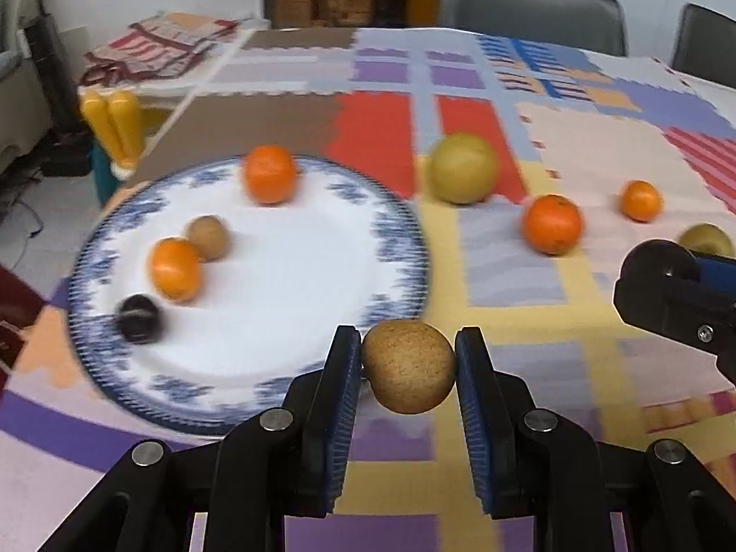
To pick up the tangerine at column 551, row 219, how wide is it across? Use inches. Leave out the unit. 1.5
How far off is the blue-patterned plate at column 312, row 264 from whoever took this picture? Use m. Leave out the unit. 0.248
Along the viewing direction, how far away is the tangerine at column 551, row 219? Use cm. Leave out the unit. 25.9
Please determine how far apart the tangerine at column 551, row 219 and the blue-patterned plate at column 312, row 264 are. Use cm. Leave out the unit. 14.7
